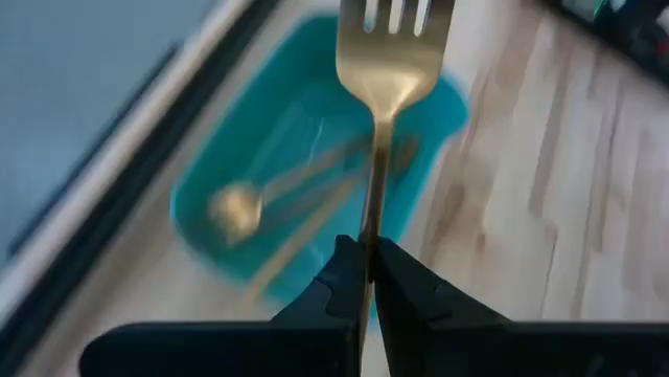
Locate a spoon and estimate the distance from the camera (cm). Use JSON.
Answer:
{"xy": [238, 209], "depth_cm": 21.4}

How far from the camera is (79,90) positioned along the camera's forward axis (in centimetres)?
26.1

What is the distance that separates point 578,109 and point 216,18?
0.418 meters

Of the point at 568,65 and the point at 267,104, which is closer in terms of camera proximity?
the point at 267,104

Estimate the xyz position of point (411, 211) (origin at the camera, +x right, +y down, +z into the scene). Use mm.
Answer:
(55, 14, 254)

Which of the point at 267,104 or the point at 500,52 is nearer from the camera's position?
the point at 267,104

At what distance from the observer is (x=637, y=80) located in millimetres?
450

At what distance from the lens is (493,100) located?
374mm

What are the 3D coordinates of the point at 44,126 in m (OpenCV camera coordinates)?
(-0.217, -0.049, 0.248)

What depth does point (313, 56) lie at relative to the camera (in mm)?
272

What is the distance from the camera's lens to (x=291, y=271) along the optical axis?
26.4 centimetres

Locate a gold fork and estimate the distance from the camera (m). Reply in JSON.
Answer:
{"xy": [388, 63], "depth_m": 0.104}

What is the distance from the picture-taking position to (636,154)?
1.358 feet

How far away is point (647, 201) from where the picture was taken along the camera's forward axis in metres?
0.399

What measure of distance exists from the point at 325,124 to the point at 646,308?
1.285ft

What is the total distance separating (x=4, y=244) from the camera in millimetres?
223

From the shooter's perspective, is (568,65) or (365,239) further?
(568,65)

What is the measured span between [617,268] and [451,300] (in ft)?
1.353

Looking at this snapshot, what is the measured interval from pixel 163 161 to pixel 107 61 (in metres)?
0.098
